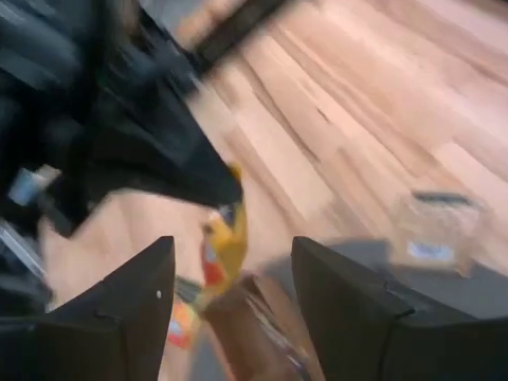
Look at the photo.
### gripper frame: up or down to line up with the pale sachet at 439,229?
down

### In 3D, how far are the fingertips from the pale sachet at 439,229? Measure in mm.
275 mm

